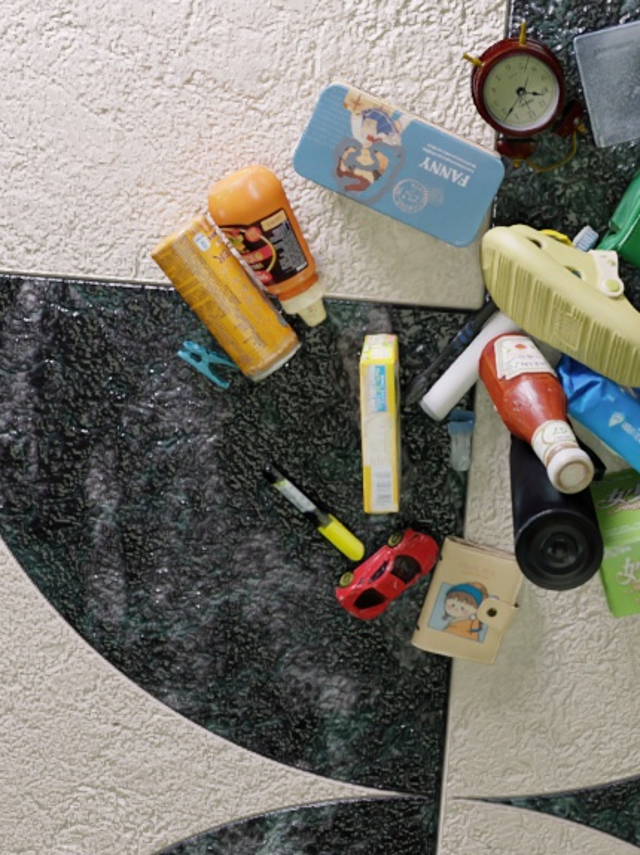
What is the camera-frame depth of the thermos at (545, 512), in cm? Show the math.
Edges: (526, 442), (534, 585)
Actual size across the view: about 11.9 cm
Size in the image = sqrt((534 - 526)^2 + (585 - 442)^2) = 143 px
Focal length: about 1370 px
Distance from the camera = focal length * actual size / size in the image = 1370 * 11.9 / 143 = 114.0 cm
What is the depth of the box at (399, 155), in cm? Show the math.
Edges: (307, 123), (490, 207)
Actual size across the view: about 17.1 cm
Size in the image = sqrt((490 - 307)^2 + (207 - 123)^2) = 201 px
Distance from the camera = focal length * actual size / size in the image = 1370 * 17.1 / 201 = 116.6 cm
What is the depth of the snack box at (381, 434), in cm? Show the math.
Edges: (379, 333), (379, 514)
Actual size across the view: about 16.0 cm
Size in the image = 514 - 333 = 181 px
Distance from the camera = focal length * actual size / size in the image = 1370 * 16.0 / 181 = 121.1 cm
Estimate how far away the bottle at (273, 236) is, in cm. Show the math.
Edges: (221, 178), (325, 318)
Actual size across the view: about 15.0 cm
Size in the image = sqrt((325 - 221)^2 + (318 - 178)^2) = 174 px
Distance from the camera = focal length * actual size / size in the image = 1370 * 15.0 / 174 = 118.1 cm
